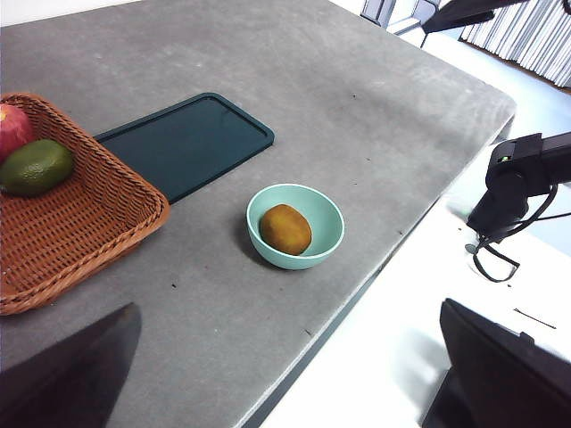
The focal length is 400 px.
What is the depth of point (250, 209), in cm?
49.3
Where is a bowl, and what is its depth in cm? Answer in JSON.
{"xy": [324, 218], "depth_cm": 52.7}
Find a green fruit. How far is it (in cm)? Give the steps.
Position in the image: (34, 168)
Edges: (20, 148), (48, 189)
Apparent span = sqrt((48 - 20)^2 + (189 - 148)^2) = 50 px
Real span ≈ 5.4 cm
Distance from the camera = focal length * real span / apparent span = 400 * 5.4 / 50 = 43.2 cm
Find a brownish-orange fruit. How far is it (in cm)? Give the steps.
Position in the image: (286, 231)
Edges: (264, 215), (308, 244)
Apparent span = sqrt((308 - 264)^2 + (244 - 215)^2) = 53 px
Real span ≈ 6.6 cm
Distance from the camera = focal length * real span / apparent span = 400 * 6.6 / 53 = 49.8 cm
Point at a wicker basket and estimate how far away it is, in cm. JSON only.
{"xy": [62, 235], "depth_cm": 45.5}
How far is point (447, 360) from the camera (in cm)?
45.6
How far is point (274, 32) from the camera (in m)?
0.94
